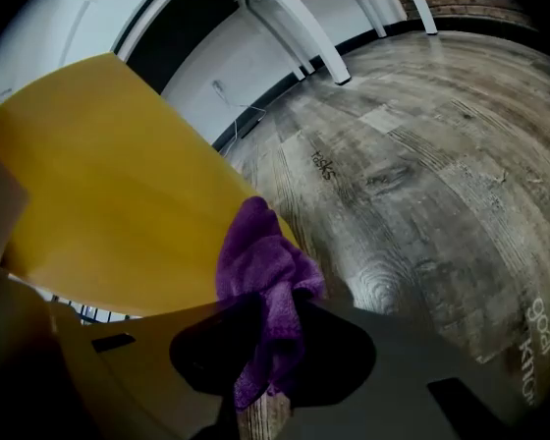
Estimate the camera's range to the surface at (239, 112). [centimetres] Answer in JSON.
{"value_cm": 106.8}
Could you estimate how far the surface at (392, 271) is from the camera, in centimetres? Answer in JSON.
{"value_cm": 12.4}
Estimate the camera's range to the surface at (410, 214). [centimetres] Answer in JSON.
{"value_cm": 13.5}
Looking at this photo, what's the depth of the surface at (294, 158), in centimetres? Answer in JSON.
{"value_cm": 35.4}
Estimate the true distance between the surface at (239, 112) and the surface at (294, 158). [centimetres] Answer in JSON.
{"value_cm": 109.0}
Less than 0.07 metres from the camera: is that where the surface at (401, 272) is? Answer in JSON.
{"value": false}
